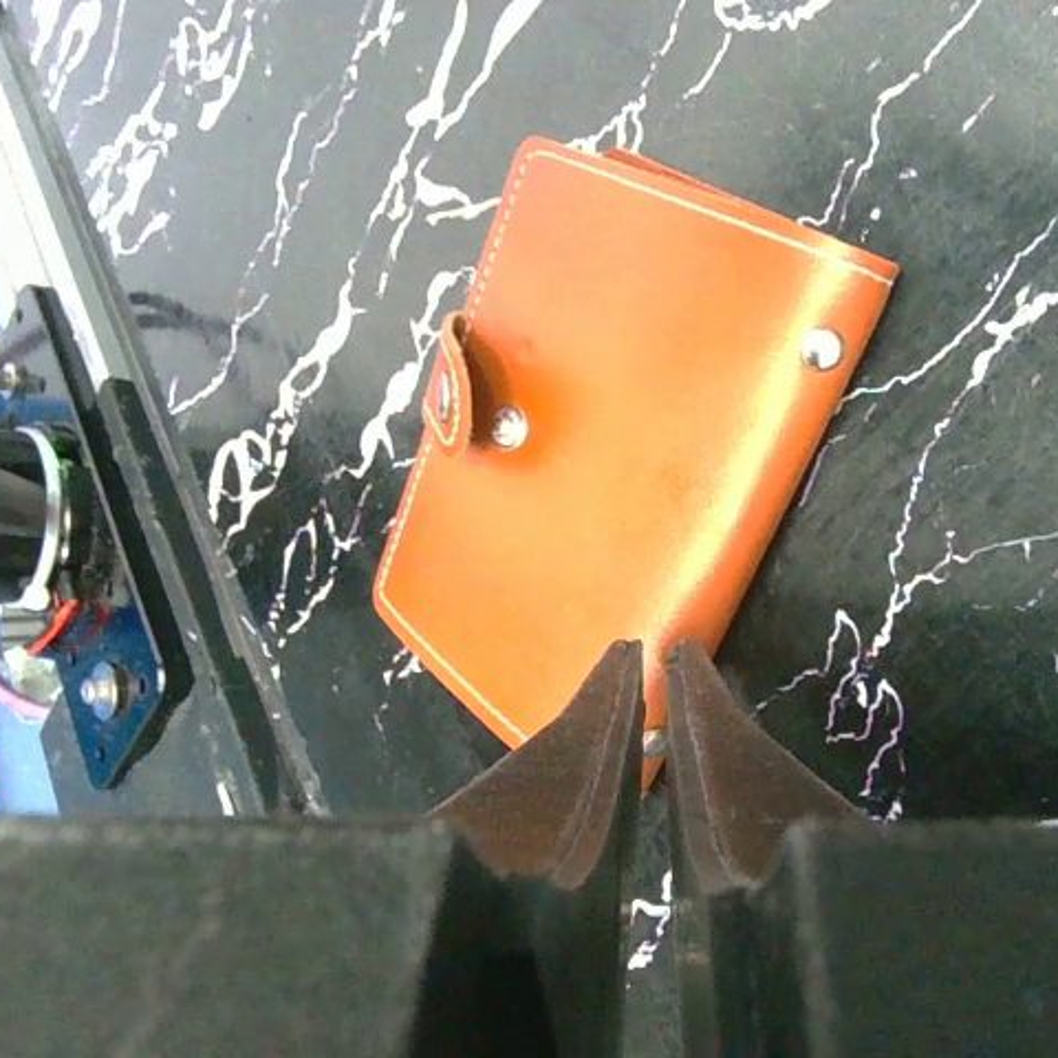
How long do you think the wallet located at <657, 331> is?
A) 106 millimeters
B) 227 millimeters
A
